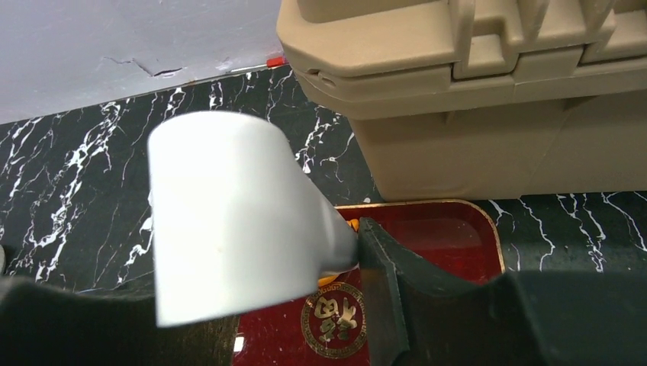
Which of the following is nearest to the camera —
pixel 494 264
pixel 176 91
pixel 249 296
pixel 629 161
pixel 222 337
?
pixel 249 296

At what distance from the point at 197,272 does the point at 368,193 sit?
24.3 centimetres

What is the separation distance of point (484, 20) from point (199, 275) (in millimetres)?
108

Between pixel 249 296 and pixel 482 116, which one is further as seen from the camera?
pixel 482 116

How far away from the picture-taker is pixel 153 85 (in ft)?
1.525

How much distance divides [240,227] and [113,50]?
491mm

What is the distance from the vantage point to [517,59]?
4.22 inches

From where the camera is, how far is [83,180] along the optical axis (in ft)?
1.347

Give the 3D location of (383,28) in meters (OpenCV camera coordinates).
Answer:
(0.020, -0.054, 0.114)

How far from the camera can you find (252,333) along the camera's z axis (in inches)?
10.36

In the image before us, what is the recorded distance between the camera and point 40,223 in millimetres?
396

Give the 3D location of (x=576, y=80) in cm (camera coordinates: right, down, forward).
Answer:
(8.6, -3.6, 11.2)

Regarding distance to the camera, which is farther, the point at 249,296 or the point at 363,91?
the point at 363,91

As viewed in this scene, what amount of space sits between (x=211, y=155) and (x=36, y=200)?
0.488 meters

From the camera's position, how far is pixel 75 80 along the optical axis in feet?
1.561

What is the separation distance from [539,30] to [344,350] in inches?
8.83

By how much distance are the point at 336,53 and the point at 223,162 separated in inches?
2.67

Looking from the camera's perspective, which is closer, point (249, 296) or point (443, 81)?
point (249, 296)

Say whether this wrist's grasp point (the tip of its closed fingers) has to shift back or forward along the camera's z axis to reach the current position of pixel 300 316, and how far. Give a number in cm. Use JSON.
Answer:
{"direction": "forward", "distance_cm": 11.0}

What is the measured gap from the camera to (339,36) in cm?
11.9

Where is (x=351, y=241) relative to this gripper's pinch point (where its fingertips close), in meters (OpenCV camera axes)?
(0.018, 0.003, -0.024)

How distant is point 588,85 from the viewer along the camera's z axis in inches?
4.46

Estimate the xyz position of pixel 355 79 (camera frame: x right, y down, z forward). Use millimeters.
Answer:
(12, -39, 120)

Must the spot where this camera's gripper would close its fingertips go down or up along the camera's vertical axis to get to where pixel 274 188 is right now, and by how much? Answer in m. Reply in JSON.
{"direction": "up", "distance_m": 0.017}

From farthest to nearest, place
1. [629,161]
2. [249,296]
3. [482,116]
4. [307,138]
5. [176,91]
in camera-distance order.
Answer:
[176,91] > [307,138] > [629,161] > [482,116] > [249,296]

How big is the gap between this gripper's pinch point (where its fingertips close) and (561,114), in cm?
13.2

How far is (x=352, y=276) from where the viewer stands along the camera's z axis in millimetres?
262
